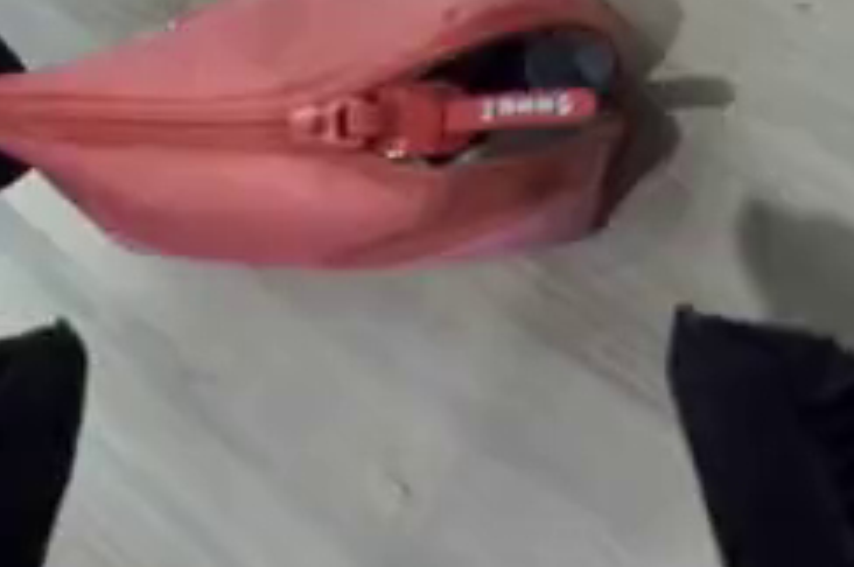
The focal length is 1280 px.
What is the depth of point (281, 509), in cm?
46.8
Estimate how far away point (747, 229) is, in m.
0.341
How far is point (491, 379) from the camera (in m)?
0.400
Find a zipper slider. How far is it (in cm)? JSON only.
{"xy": [421, 117], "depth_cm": 30.9}
